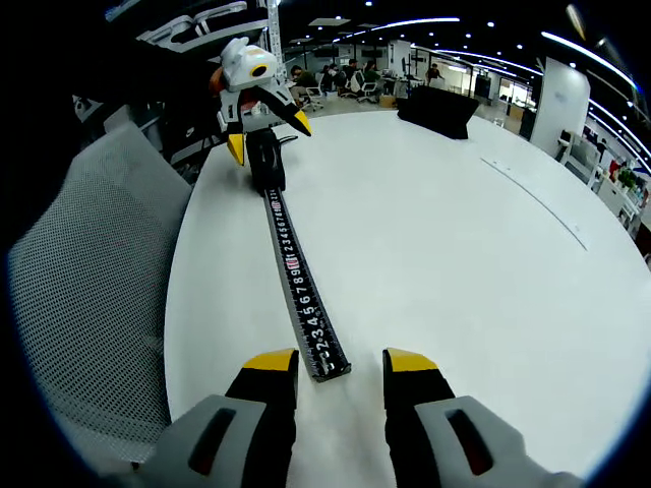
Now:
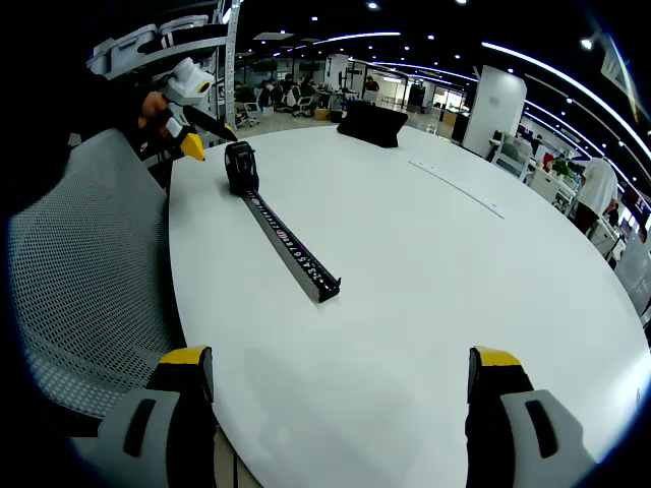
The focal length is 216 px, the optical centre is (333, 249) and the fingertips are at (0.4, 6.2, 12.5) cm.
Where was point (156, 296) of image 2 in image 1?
[159, 314]
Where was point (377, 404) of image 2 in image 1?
out of view
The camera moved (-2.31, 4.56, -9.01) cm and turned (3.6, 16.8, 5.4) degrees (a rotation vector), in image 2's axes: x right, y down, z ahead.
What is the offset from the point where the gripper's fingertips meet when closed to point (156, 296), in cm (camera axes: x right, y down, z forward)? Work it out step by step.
Match in image 1: (159, 314)
Lens distortion: too large to triangulate
Depth by eye ≈ 19.0 cm
Right of the camera ≈ -21.4 cm
Down from the camera ≈ 5.6 cm
Offset = (right, down, depth) - fingertips = (-21.4, 5.6, 19.0) - (0.4, 6.2, 12.5) = (-21.8, -0.6, 6.5) cm
Between the fingers? no
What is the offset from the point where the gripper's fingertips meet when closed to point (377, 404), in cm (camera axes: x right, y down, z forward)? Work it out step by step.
Match in image 1: out of view, so can't triangulate
Depth by eye ≈ 14.0 cm
Right of the camera ≈ 3.6 cm
Down from the camera ≈ 12.5 cm
Offset = (right, down, depth) - fingertips = (3.6, 12.5, 14.0) - (0.4, 6.2, 12.5) = (3.2, 6.3, 1.5) cm
Between the fingers? no
